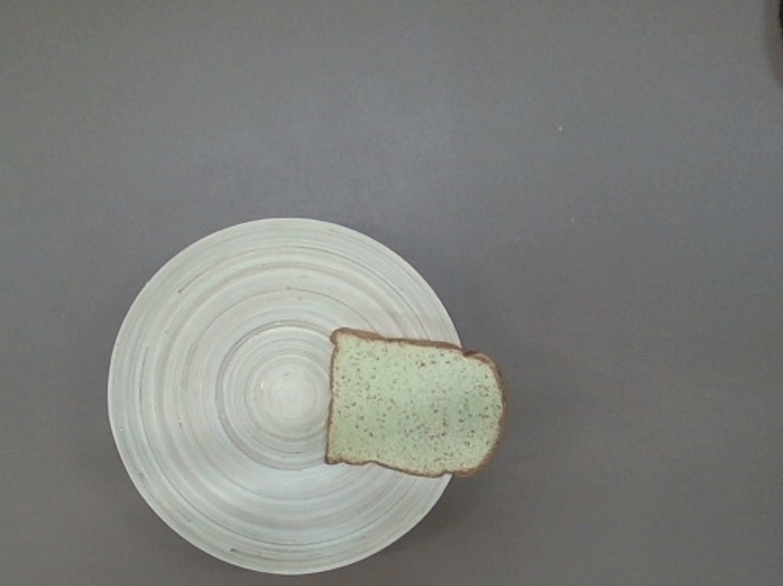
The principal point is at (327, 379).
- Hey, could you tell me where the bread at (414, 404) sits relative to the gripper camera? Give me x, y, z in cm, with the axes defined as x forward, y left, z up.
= (48.7, -6.9, -2.0)
